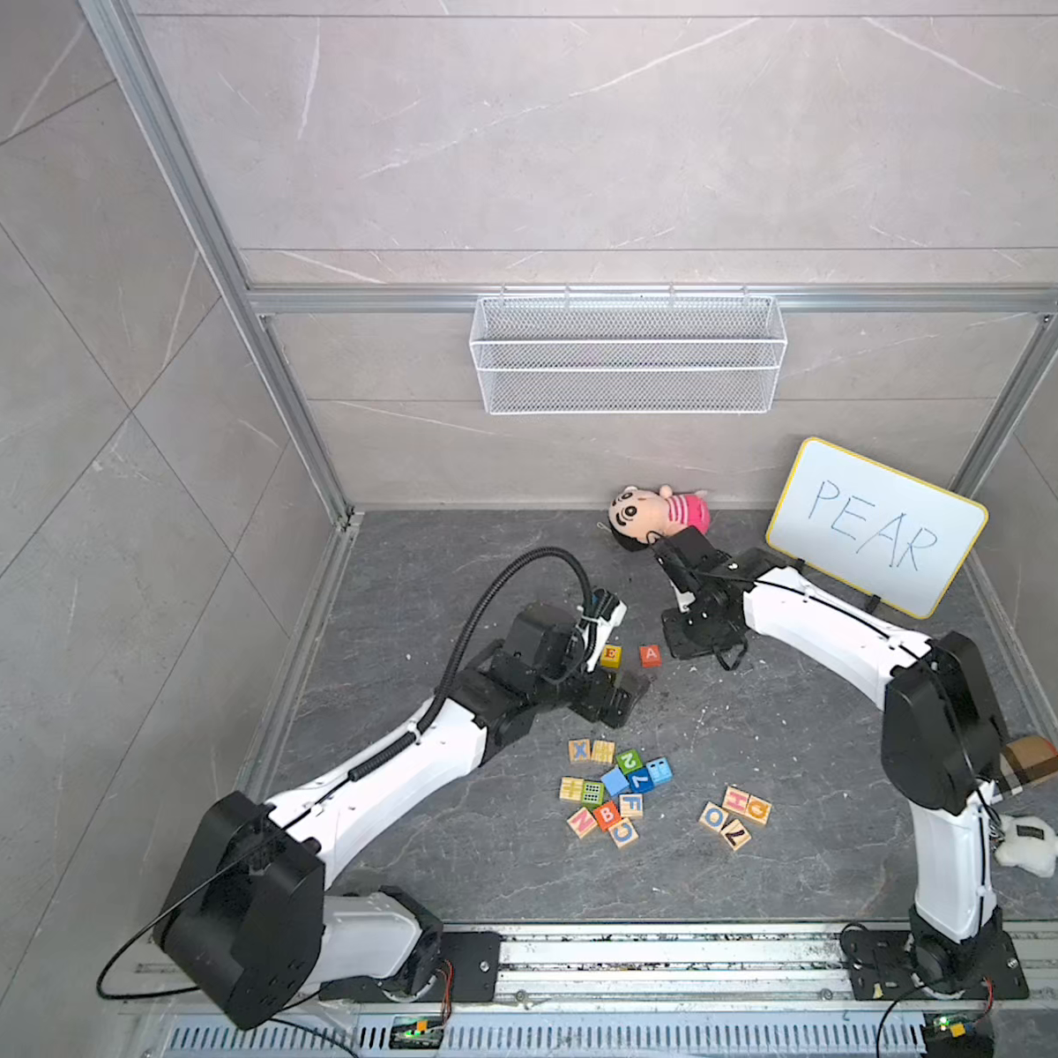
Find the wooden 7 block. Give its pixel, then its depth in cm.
(735, 834), 83.7 cm
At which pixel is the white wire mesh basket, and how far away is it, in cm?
(525, 366), 95.5 cm
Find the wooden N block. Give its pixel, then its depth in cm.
(584, 822), 84.9 cm
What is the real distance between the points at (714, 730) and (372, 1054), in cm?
56.1
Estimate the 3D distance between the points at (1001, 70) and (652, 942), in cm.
111.6
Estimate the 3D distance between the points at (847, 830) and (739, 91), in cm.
93.1
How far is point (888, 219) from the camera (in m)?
0.87
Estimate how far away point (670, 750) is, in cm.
93.0
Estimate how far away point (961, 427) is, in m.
1.13
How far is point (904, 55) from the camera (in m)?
0.73
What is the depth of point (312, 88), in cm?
74.6
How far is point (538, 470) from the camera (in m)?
1.21
